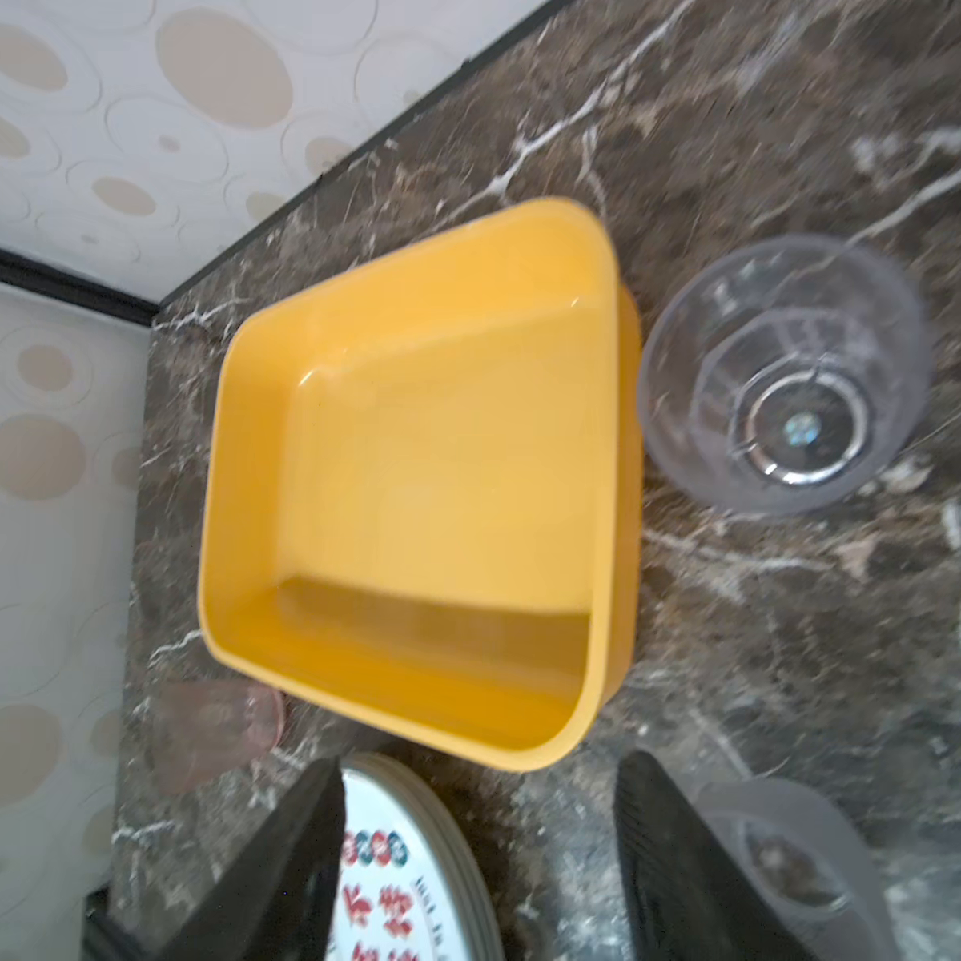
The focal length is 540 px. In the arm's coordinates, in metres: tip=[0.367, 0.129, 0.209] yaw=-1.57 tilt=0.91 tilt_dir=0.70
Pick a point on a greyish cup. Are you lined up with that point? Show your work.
Greyish cup: at (786, 856)
Going straight down, the gripper lands at: (752, 660)
Offset right in the picture ≈ 0.007 m
Offset up in the picture ≈ -0.075 m
Picture right, in the arm's axes = (cos(yaw), sin(yaw)) = (cos(-1.57), sin(-1.57)) = (0.001, -1.000)
Picture up, in the arm's axes = (-sin(yaw), cos(yaw)) = (1.000, 0.001)
Move = offset right * picture right + offset up * picture up = 0.007 * (0.001, -1.000) + (-0.075) * (1.000, 0.001) = (-0.075, -0.007) m
New position = tip + move = (0.367, 0.129) + (-0.075, -0.007) = (0.292, 0.122) m
Length of the move = sqrt((-0.075)^2 + (-0.007)^2) = 0.075 m
Lined up (within 0.02 m)? 0.075 >= 0.02, so no
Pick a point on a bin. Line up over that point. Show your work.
Bin: at (420, 498)
Going straight down, the gripper lands at: (752, 660)
Offset right in the picture ≈ -0.203 m
Offset up in the picture ≈ 0.087 m
Picture right, in the arm's axes = (cos(yaw), sin(yaw)) = (cos(-1.57), sin(-1.57)) = (0.001, -1.000)
Picture up, in the arm's axes = (-sin(yaw), cos(yaw)) = (1.000, 0.001)
Move = offset right * picture right + offset up * picture up = -0.203 * (0.001, -1.000) + 0.087 * (1.000, 0.001) = (0.087, 0.203) m
New position = tip + move = (0.367, 0.129) + (0.087, 0.203) = (0.454, 0.332) m
Length of the move = sqrt(0.087^2 + 0.203^2) = 0.221 m
Lined up already (within 0.02 m)? 0.221 >= 0.02, so no
